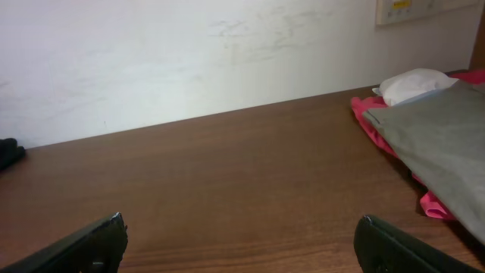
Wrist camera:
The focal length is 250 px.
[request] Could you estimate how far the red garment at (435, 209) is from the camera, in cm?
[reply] It's about 26.9 centimeters away.
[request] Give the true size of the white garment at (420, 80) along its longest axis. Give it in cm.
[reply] 12.0 centimeters.
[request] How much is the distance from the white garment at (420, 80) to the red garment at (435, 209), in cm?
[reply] Roughly 30.8 centimeters.
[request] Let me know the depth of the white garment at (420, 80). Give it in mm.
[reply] I'd estimate 473 millimeters.
